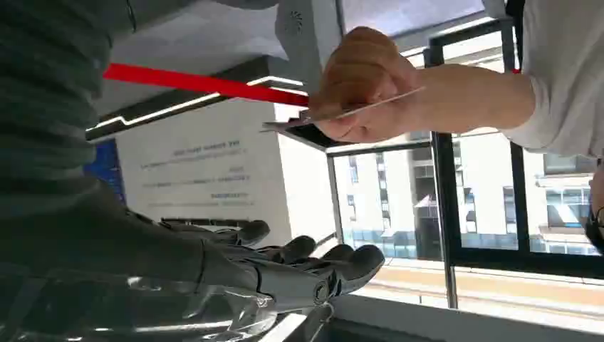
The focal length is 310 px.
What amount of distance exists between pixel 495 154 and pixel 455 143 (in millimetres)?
387

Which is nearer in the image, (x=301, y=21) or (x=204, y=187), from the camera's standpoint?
(x=301, y=21)

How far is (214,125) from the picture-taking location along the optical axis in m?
3.56

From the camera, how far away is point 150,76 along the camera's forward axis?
2.403ft

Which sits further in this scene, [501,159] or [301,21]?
[501,159]

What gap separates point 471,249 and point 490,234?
0.25 m

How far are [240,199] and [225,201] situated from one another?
22.1 cm

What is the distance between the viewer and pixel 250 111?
10.903 feet

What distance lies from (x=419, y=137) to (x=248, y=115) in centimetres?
188.9

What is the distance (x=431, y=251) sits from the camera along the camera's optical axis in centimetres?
349.6

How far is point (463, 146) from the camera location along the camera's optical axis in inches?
126.60

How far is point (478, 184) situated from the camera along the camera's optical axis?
3179mm

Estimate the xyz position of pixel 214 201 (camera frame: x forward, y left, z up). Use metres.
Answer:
(3.667, 1.044, -0.341)

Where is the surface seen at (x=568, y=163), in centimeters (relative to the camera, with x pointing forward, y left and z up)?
(283.6, -247.6, 9.2)

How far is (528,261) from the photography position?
300.9 cm

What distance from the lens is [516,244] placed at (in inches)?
120.87

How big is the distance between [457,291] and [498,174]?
1355 millimetres

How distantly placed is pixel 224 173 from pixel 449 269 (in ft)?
8.98

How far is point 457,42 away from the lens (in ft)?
10.15

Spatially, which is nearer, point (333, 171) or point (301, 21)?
point (301, 21)

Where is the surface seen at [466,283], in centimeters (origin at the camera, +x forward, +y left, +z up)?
(334.1, -178.8, -120.1)
